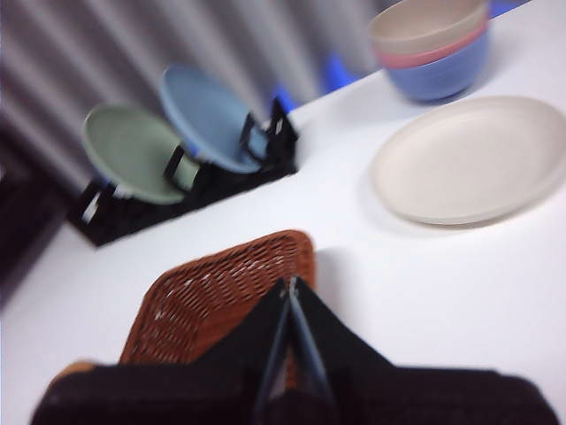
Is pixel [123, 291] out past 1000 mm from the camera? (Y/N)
N.
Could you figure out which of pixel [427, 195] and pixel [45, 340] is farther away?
Pixel [45, 340].
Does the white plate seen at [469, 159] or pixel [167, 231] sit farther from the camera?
Pixel [167, 231].
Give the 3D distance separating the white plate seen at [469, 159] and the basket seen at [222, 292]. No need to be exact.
308 mm.
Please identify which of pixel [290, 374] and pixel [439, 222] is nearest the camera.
Pixel [290, 374].
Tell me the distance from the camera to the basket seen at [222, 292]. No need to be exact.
434 mm.
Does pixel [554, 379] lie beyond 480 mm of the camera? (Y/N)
N.
